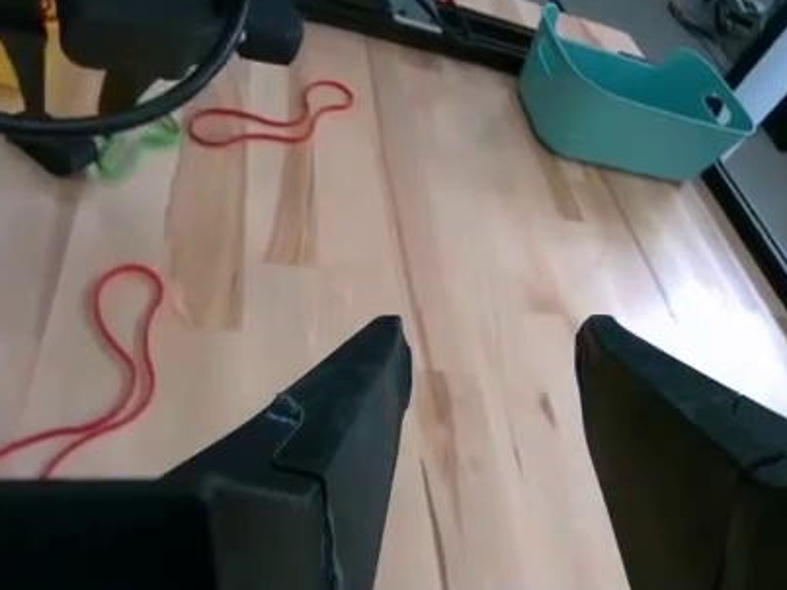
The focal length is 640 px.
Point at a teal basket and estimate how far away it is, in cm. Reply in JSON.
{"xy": [643, 118], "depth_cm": 52.5}
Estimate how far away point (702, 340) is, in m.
0.466
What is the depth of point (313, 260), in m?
0.374
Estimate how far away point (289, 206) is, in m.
0.397
